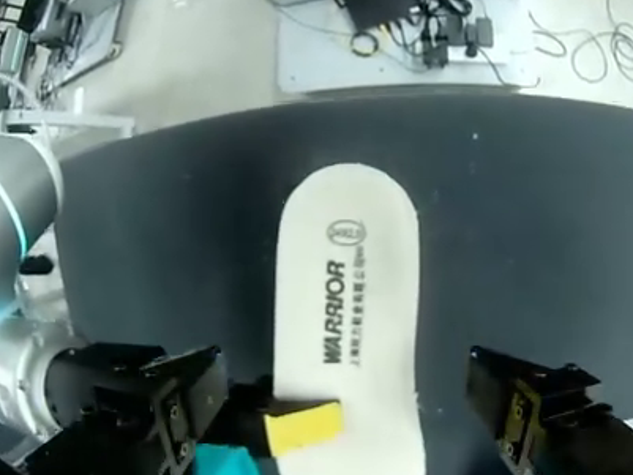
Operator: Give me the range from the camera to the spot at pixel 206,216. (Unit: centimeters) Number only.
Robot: 35.8
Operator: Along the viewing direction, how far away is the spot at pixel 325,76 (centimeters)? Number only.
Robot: 93.1
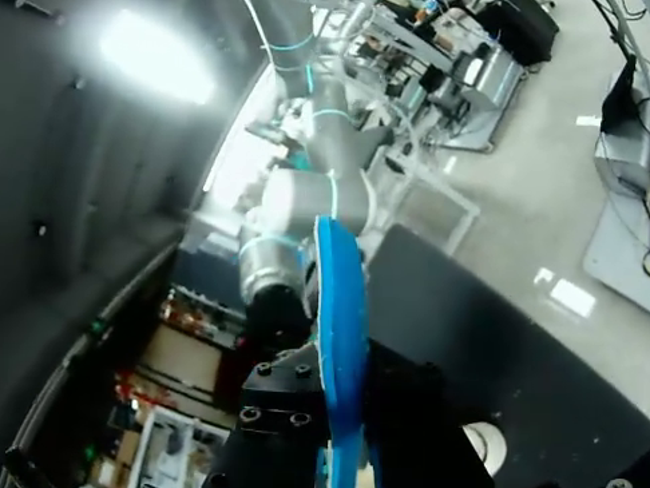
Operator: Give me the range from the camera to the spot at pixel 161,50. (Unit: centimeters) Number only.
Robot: 148.4
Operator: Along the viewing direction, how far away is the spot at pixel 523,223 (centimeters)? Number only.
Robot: 110.5
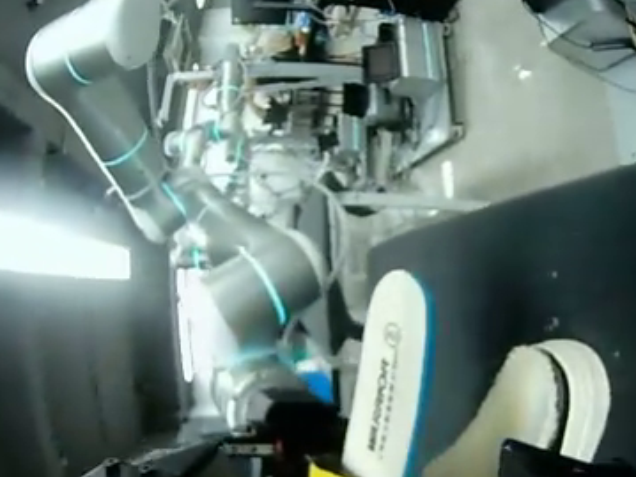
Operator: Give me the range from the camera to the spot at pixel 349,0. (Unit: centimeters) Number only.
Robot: 183.6
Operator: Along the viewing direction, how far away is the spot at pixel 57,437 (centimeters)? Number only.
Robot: 253.8
